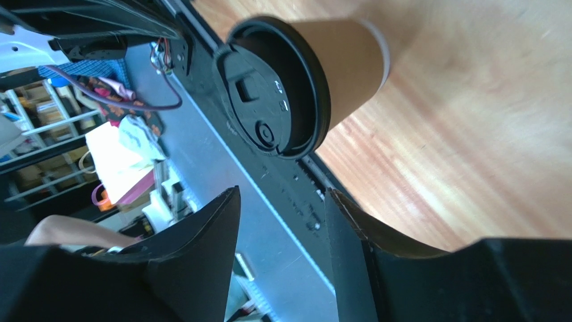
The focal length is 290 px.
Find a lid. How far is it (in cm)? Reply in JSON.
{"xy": [267, 64], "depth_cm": 14.6}
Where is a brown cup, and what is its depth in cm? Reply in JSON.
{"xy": [346, 41], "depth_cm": 17.4}
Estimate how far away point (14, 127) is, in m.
0.960
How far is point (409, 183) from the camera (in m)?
0.241
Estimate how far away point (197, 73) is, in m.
0.442
